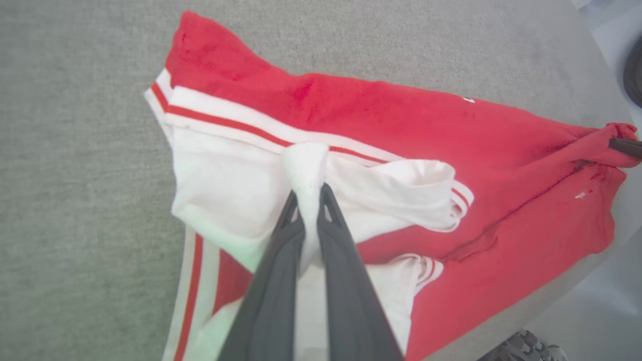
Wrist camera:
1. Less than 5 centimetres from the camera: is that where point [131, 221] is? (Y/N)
N
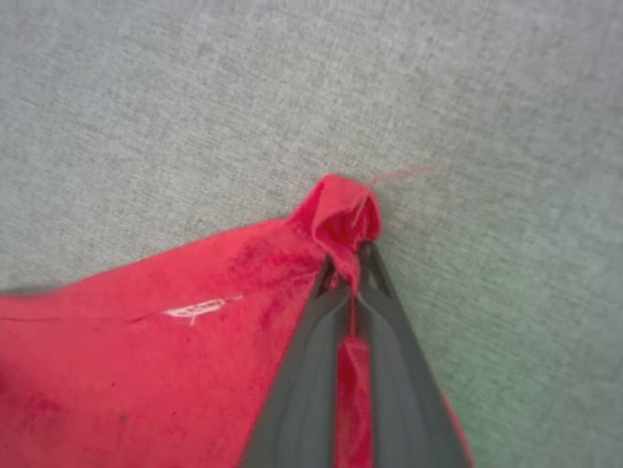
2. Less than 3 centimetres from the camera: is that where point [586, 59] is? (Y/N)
N
